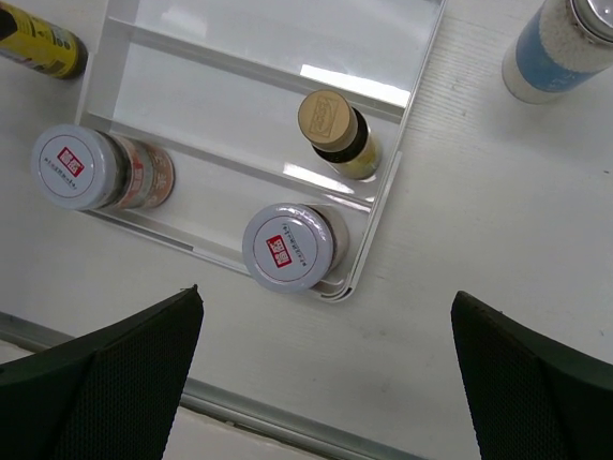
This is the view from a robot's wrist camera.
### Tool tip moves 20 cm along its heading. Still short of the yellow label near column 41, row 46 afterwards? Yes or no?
Yes.

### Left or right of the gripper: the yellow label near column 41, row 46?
Should be left.

